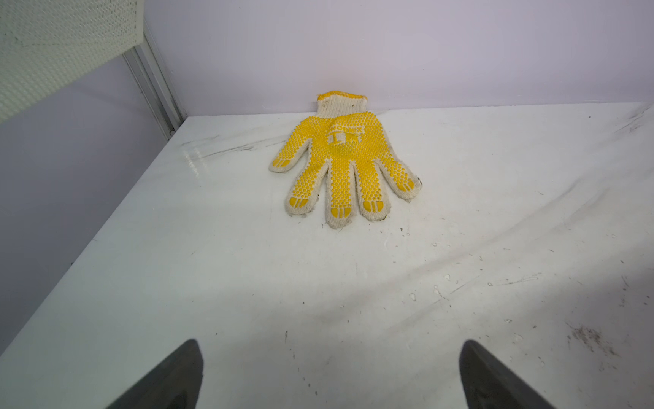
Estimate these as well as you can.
distance between pixel [416, 385] and the yellow dotted glove at [346, 158] ... 21.5 centimeters
depth of pixel [461, 162] ... 29.1 centimeters
depth to pixel [83, 191] ... 28.3 centimeters
larger camera distance pixel [178, 398] or the yellow dotted glove at [346, 158] ... the yellow dotted glove at [346, 158]
direct distance pixel [461, 162]–pixel [83, 191] ... 41.7 centimeters
pixel [498, 71] z-depth ... 37.0 centimeters
pixel [616, 264] z distance from camera ... 19.2 centimeters
closer: pixel [416, 385] or pixel [170, 281] ... pixel [416, 385]
